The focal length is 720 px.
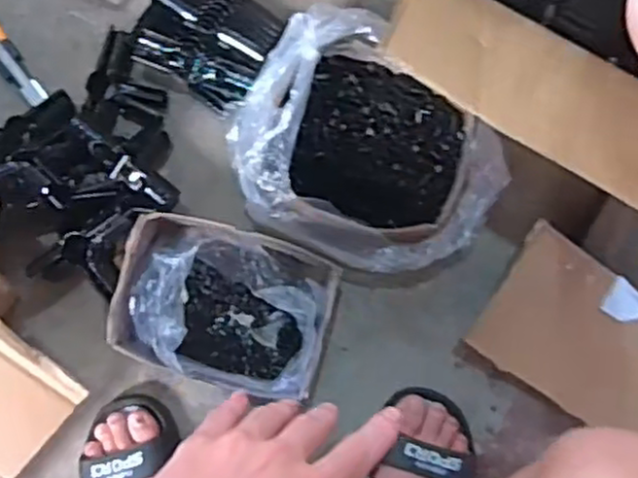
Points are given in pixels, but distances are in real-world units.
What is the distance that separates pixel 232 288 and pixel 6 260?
0.253 metres

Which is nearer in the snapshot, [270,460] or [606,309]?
[270,460]

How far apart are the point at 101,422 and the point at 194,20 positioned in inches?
17.27

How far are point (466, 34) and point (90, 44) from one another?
1.322 ft

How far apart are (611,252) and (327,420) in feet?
1.593

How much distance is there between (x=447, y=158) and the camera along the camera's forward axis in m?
0.767

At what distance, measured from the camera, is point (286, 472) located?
13.42 inches

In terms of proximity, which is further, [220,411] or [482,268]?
[482,268]

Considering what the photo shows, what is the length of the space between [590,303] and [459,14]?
12.77 inches

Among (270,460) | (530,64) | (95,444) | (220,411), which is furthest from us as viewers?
(95,444)

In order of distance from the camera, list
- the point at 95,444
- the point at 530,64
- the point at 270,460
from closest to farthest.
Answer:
1. the point at 270,460
2. the point at 530,64
3. the point at 95,444

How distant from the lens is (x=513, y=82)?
0.635 meters

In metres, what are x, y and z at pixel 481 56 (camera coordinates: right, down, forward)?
(0.131, -0.148, 0.636)

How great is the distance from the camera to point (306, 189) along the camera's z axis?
2.533ft

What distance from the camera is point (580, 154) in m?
0.612

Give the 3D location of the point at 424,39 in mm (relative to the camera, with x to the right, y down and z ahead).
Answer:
(82, -161, 621)

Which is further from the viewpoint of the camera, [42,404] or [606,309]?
[606,309]

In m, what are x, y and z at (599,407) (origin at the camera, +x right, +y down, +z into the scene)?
(0.289, 0.179, 0.785)

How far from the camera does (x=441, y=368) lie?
814mm

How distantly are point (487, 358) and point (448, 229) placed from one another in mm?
141

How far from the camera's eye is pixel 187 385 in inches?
30.35

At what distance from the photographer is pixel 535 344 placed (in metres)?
0.769

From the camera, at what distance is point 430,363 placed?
0.817 m
